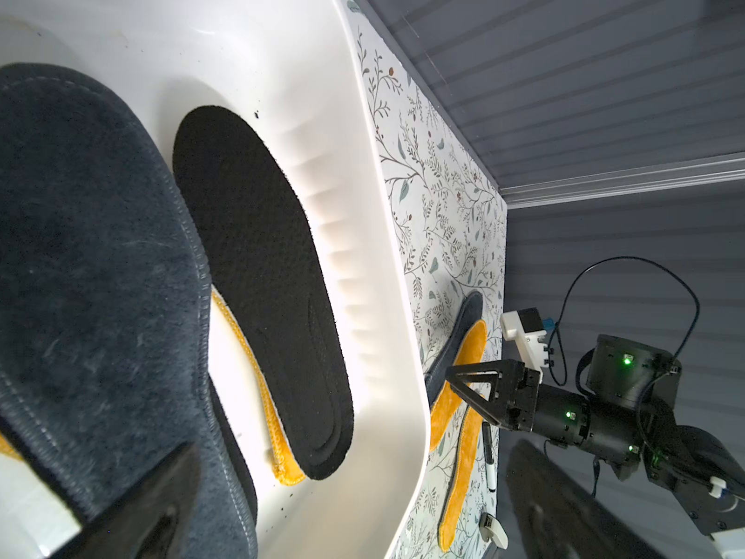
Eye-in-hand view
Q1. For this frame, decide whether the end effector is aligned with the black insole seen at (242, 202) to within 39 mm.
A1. No

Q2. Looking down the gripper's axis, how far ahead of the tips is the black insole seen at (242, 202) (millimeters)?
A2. 119 mm

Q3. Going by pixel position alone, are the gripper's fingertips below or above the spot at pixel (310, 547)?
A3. Above

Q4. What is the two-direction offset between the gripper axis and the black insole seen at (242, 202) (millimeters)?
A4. Left by 63 mm, up by 43 mm

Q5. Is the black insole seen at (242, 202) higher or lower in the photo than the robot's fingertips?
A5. Higher

